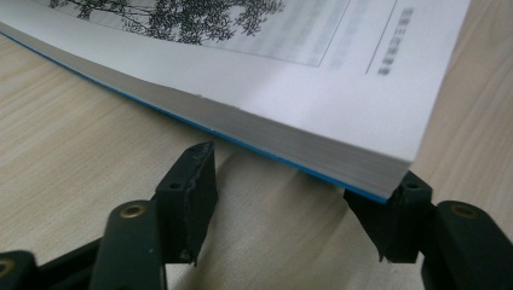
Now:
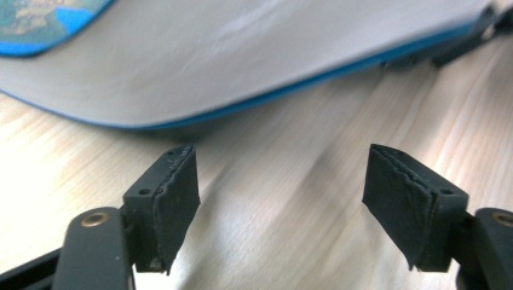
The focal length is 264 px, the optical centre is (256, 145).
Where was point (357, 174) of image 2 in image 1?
hidden
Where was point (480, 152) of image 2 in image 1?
[495, 140]
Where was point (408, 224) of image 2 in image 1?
on the gripper
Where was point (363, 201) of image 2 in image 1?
on the gripper
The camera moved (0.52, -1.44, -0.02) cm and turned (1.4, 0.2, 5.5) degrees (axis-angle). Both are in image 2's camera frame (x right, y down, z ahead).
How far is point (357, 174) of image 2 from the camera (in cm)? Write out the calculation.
Match in image 1: hidden, so can't triangulate
Depth ≈ 12.6 cm
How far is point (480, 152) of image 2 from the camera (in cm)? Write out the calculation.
Match in image 1: (495, 140)
Lens distortion: small
Without the rotation = (495, 140) rotated by (-1.4, -0.2, -5.5) degrees = (492, 124)
Parallax in y = 124 - 152 = -28 px
Pixels from centre = 124 - 145 = -21 px
Depth = (focal length * move down - pixels from centre * move ahead) / parallax = (264 * (-1.44) - (-21) * (-0.02)) / (-28) = (-380.16 - 0.42) / (-28) = -380.58 / (-28) = 13.6 cm
